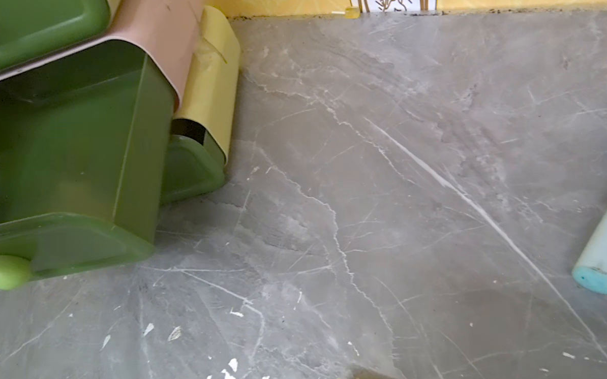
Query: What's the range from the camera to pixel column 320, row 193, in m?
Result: 0.332 m from the camera.
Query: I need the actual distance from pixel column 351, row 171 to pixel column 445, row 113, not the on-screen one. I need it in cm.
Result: It comes to 10.7 cm.
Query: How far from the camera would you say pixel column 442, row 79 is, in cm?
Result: Estimated at 36.6 cm.
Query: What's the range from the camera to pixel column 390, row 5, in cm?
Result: Close to 49.8 cm.
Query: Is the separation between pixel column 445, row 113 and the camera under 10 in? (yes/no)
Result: No
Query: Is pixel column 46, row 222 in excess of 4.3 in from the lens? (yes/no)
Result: Yes
